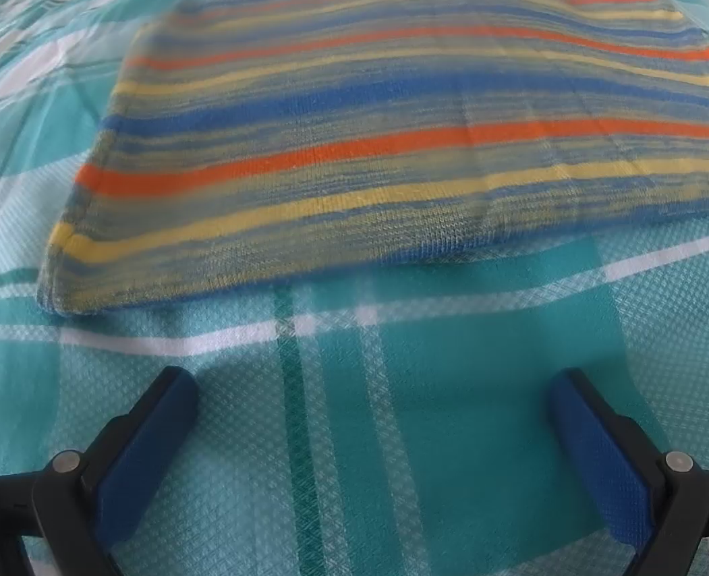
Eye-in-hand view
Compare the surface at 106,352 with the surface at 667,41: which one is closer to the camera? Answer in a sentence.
The surface at 106,352 is closer.
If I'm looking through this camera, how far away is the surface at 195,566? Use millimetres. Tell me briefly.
Around 74 mm.
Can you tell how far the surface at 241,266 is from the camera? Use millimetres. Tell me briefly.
Approximately 109 mm.
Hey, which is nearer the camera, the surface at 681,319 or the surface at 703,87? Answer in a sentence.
The surface at 681,319 is closest.
